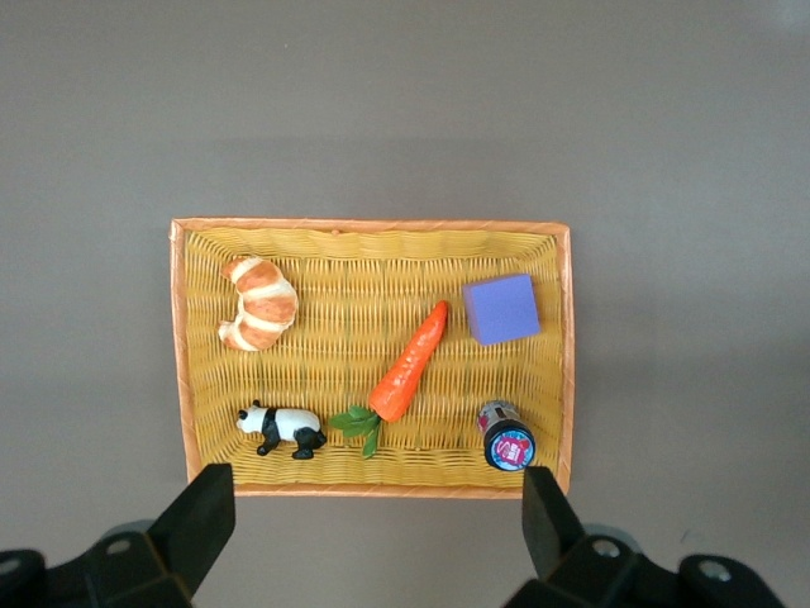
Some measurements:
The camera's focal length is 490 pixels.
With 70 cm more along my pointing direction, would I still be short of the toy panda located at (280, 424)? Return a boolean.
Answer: false
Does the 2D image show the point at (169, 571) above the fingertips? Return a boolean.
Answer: False.
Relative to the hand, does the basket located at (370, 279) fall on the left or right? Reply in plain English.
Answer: Confirmed: left.
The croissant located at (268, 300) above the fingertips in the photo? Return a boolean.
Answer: True.
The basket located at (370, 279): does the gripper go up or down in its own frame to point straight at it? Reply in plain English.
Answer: In the end effector's frame, the vertical direction toward the basket located at (370, 279) is up.
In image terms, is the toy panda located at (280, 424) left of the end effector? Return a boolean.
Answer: true
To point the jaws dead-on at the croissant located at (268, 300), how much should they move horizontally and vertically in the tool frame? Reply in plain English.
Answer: Move the gripper 13.2 cm to the left and 4.1 cm up.
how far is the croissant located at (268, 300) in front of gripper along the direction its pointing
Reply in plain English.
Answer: That'd be 33.8 cm.
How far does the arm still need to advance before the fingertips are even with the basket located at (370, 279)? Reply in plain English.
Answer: The basket located at (370, 279): 38.7 cm.
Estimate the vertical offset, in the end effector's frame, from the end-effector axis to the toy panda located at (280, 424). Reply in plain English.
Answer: Move the gripper 9.4 cm down.
